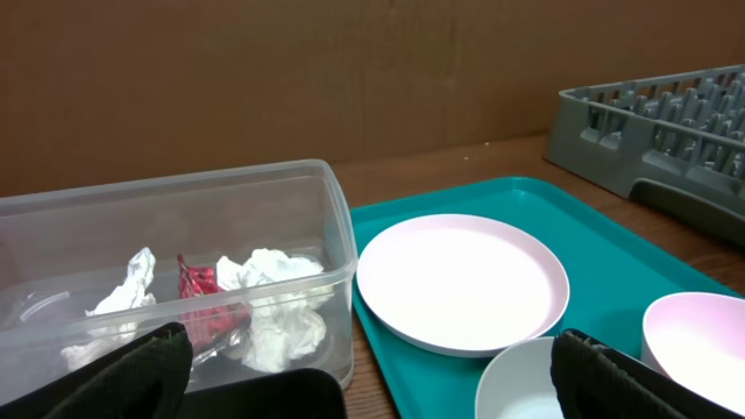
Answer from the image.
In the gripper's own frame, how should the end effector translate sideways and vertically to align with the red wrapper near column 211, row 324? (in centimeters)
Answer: Shift 9.6 cm to the left and 8.7 cm down.
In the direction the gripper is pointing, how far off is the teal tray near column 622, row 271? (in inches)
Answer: Approximately 9.1 in.
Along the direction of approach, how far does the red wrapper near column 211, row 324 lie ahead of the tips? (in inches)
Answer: Roughly 3.9 in.
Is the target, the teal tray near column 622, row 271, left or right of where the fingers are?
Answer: right
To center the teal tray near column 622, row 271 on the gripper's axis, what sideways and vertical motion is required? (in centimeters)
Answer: The in-plane displacement from the gripper axis to the teal tray near column 622, row 271 amounts to 24.1 cm to the right and 14.1 cm down.
